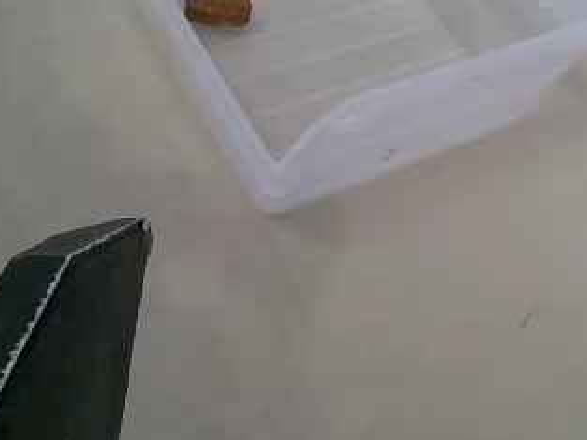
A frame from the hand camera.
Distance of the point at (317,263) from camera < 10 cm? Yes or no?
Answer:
No.
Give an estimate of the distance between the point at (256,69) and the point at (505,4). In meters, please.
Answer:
Estimated: 0.099 m.
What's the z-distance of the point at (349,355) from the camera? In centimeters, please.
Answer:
Around 18.7 cm.
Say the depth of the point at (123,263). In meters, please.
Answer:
0.094 m or so.
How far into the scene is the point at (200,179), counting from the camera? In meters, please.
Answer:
0.211 m, roughly.
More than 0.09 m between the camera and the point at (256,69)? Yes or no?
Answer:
Yes.
